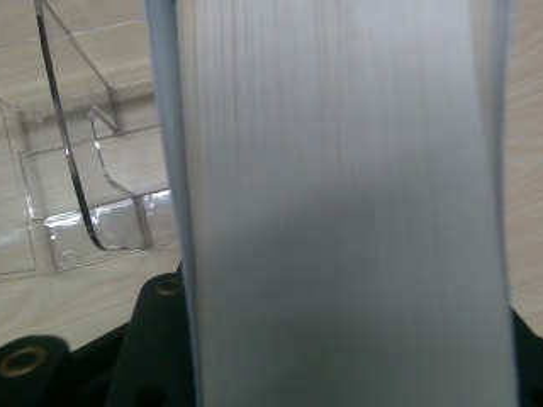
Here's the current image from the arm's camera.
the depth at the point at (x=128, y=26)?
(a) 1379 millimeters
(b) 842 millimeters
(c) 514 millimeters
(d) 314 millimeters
(d)
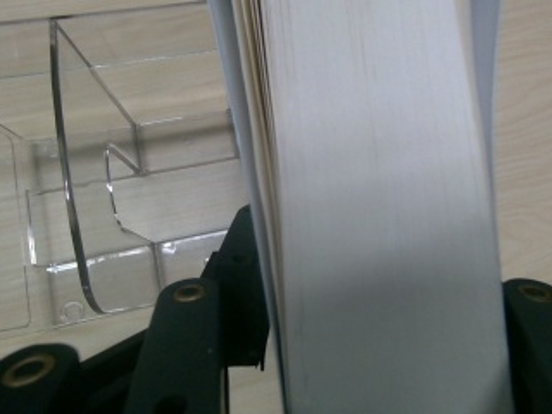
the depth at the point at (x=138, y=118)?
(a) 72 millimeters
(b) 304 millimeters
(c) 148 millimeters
(b)
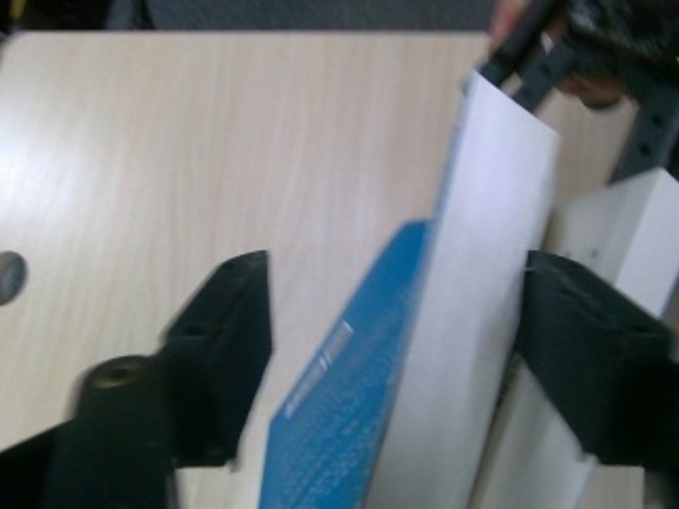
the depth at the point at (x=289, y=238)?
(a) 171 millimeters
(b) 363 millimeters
(b)
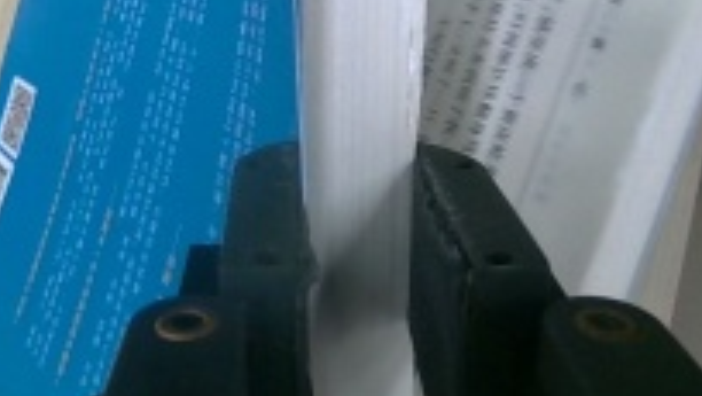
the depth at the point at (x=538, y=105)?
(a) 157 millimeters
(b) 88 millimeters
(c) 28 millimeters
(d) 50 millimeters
(a)
